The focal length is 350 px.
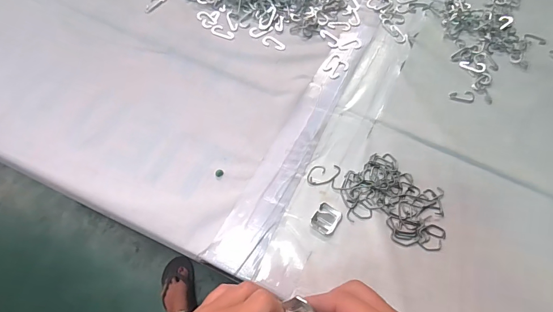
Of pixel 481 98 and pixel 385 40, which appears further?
pixel 385 40

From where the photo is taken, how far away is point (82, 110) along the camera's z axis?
1.646 feet

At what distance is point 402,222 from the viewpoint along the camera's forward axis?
41.4 cm

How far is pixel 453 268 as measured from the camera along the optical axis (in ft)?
1.29

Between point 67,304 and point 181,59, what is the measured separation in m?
1.00

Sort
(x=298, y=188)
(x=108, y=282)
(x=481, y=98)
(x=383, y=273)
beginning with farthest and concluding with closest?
(x=108, y=282), (x=481, y=98), (x=298, y=188), (x=383, y=273)

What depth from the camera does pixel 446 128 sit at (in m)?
0.47

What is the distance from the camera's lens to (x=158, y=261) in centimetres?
121.5

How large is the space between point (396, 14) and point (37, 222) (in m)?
1.34

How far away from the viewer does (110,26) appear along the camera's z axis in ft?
1.84

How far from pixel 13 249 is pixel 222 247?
1202mm

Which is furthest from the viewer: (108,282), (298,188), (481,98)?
(108,282)

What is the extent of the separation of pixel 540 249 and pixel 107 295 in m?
1.20

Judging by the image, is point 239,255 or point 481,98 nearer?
point 239,255

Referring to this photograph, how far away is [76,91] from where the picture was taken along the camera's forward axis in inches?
20.22

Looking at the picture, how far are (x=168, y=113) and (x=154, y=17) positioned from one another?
183 mm

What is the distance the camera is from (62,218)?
129.7 cm

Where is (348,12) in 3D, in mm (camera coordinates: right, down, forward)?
(120, -237, 566)

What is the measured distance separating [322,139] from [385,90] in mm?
127

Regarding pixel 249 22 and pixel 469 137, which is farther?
pixel 249 22

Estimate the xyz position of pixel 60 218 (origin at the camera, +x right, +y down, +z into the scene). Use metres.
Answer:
(-0.753, 0.218, 1.298)

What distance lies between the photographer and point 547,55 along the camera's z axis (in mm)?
521

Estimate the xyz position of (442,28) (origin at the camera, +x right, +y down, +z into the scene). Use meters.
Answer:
(0.272, -0.208, 0.548)
